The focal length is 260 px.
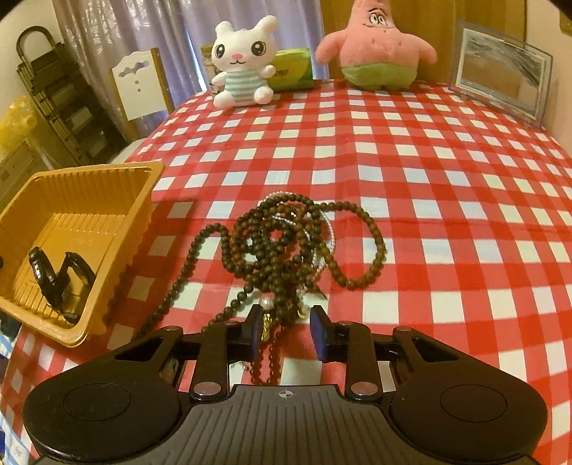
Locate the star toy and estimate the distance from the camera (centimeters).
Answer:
(375, 50), 36.0 centimeters

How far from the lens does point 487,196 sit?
0.235 metres

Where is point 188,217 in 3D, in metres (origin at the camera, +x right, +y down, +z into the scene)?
(-0.109, -0.033, 0.288)

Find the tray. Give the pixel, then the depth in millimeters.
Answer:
(117, 258), 192 millimeters

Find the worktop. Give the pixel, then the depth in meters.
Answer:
(429,186), 0.259 meters

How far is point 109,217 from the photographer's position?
303 millimetres

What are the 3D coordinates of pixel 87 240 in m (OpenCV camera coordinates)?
(-0.258, -0.008, 0.279)

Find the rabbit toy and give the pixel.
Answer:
(242, 61)

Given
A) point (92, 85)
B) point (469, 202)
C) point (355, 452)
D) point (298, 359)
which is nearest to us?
point (355, 452)

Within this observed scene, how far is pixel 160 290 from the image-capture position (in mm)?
229

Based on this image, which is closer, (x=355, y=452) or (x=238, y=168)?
(x=355, y=452)

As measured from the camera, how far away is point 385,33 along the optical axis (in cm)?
34.4

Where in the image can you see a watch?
(53,275)

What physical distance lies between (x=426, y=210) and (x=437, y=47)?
478 millimetres

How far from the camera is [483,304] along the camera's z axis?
0.548 feet

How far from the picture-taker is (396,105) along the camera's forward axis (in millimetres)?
399

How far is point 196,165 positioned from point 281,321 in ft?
0.890

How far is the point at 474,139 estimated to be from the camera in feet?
1.011

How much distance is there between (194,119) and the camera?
1.573 ft

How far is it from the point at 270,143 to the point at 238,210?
14.0 centimetres

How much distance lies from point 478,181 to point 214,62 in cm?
48.5

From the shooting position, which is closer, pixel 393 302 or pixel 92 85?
pixel 393 302
